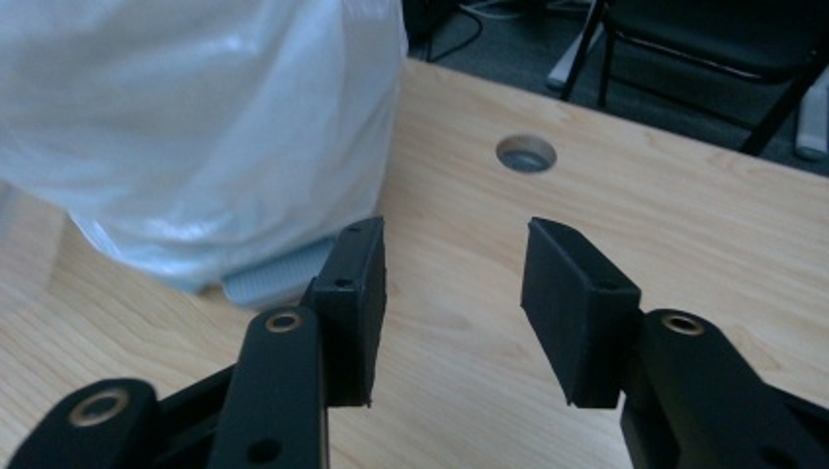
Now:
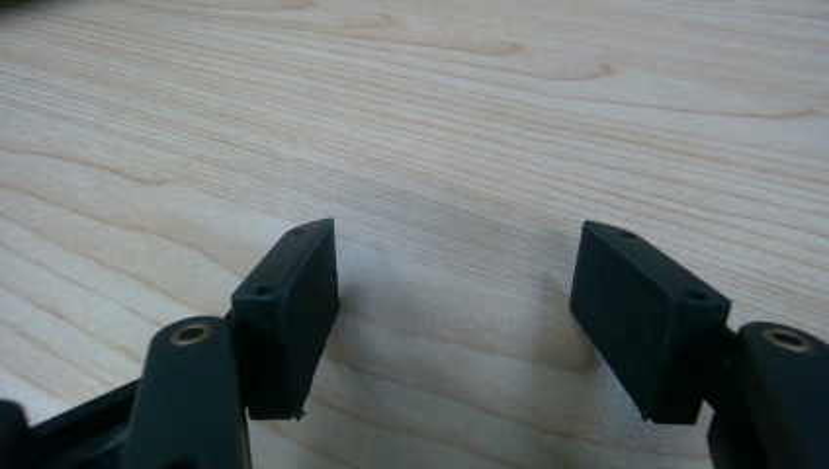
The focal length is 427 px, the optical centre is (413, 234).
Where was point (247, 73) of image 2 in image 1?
[427, 383]
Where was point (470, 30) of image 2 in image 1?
hidden
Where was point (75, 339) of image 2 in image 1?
out of view
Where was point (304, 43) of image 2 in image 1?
[463, 362]
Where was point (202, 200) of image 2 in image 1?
out of view
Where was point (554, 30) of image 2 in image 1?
hidden
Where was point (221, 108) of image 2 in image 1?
[411, 413]
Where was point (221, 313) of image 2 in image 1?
on the gripper
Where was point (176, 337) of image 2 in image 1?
on the gripper
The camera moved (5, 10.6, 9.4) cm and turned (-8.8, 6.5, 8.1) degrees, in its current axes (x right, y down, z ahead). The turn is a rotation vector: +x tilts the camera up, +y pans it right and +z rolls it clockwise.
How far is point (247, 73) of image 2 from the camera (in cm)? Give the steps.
Match in image 1: (427, 383)
Lens distortion: small
Without the rotation = (427, 383) rotated by (8.8, -6.5, -8.1) degrees = (395, 313)
Shift in y = 313 - 73 = 240 px
Pixels from centre = 313 - 234 = 79 px
Depth = (focal length * move down - pixels from centre * move ahead) / shift = (427 * 10.6 - 79 * 9.4) / 240 = (4526.2 - 742.6) / 240 = 3783.6 / 240 = 15.8 cm
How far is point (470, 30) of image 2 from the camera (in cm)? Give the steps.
Match in image 1: hidden, so can't triangulate
Depth ~ 16.5 cm
